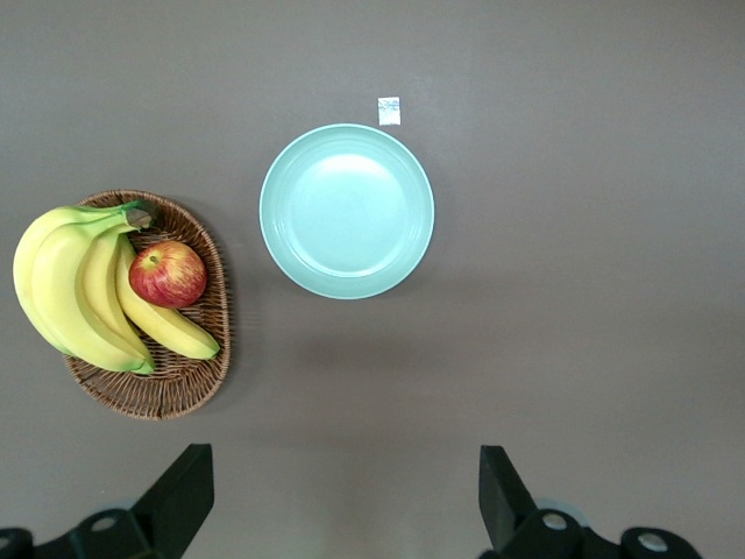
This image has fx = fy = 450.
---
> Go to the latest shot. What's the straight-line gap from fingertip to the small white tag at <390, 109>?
434 mm
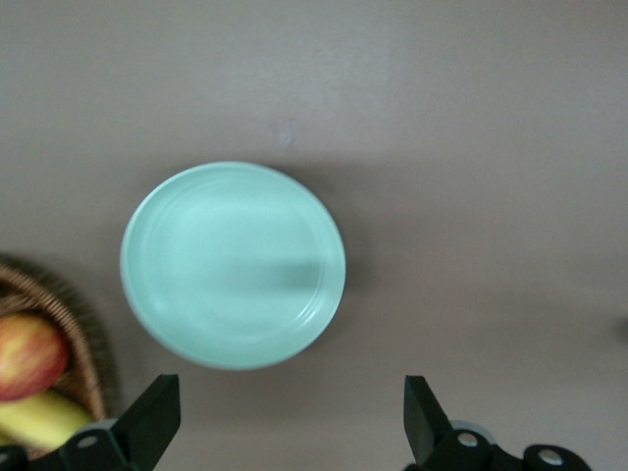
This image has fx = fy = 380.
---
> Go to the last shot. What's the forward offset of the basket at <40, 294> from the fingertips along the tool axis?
165 mm
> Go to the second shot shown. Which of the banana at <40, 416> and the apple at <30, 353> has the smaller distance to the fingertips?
The apple
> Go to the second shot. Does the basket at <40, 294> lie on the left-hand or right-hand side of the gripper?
Left
